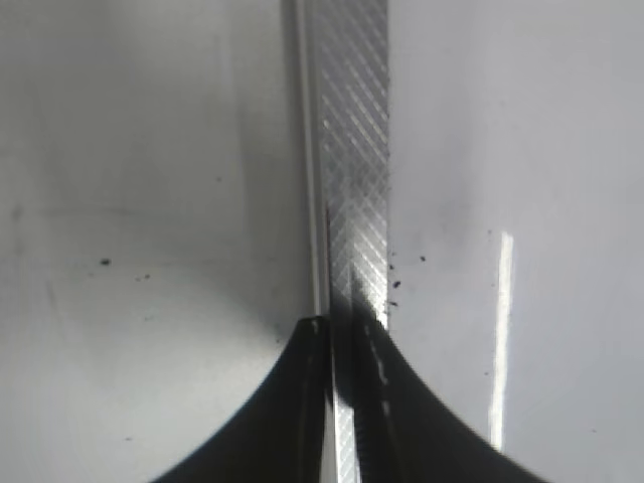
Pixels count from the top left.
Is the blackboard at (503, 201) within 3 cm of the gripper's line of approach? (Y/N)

N

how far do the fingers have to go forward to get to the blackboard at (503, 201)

2.4 cm

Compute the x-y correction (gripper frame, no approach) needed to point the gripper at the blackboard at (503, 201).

4.4 cm to the right and 3.5 cm up

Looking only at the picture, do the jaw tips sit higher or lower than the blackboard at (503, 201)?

lower

